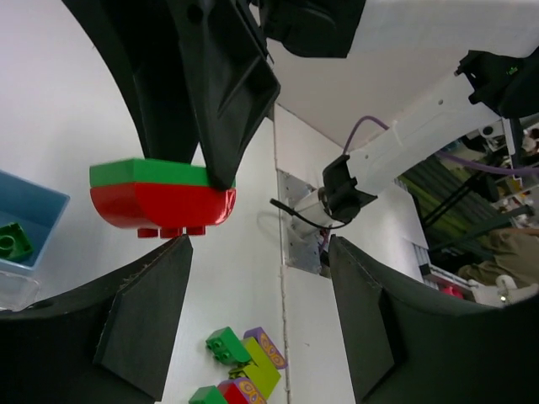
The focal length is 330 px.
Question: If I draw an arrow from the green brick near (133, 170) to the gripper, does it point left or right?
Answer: right

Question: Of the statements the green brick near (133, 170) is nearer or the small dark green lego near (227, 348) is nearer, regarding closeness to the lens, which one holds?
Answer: the green brick is nearer

